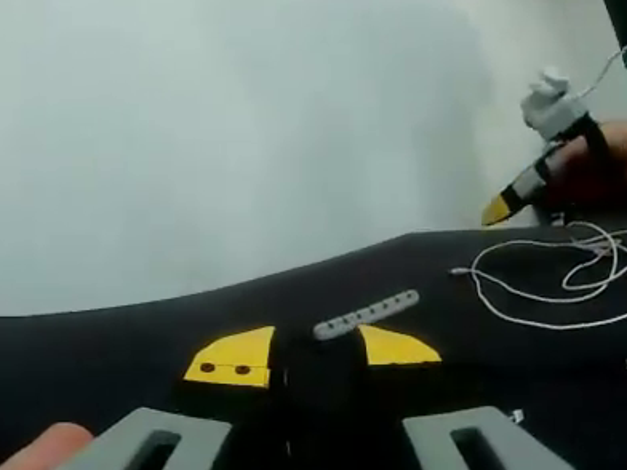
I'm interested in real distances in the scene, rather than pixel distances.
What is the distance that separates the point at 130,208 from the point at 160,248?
0.086 meters

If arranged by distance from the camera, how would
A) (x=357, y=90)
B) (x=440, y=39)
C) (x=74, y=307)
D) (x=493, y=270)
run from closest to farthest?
(x=493, y=270)
(x=74, y=307)
(x=357, y=90)
(x=440, y=39)

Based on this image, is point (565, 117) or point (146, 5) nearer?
point (565, 117)

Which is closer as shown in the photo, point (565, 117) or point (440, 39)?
point (565, 117)

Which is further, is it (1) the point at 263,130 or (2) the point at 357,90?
(2) the point at 357,90

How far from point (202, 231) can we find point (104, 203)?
0.180 m

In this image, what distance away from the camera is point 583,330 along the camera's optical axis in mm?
188

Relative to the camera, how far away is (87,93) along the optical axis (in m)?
0.456

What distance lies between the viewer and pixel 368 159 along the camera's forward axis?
737 mm

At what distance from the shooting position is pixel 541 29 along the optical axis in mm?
1267

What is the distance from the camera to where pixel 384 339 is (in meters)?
0.100

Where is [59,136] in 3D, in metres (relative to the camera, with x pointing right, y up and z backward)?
(-0.433, 0.146, -0.440)

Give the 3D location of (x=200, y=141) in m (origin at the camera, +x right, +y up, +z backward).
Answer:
(-0.203, 0.162, -0.565)

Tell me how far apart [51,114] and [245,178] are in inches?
15.13

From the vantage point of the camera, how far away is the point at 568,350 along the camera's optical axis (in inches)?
6.86

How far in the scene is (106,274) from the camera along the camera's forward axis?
0.496 meters

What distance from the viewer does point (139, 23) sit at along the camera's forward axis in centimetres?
48.4

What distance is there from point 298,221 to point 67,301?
1.518 feet

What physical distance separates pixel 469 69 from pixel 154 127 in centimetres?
94.4

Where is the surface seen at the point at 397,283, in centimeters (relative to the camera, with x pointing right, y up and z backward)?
(11.1, -6.7, -44.0)

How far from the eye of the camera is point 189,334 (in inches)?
14.42

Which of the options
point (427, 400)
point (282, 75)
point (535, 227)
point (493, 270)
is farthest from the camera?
point (282, 75)

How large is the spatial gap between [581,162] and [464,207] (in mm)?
661
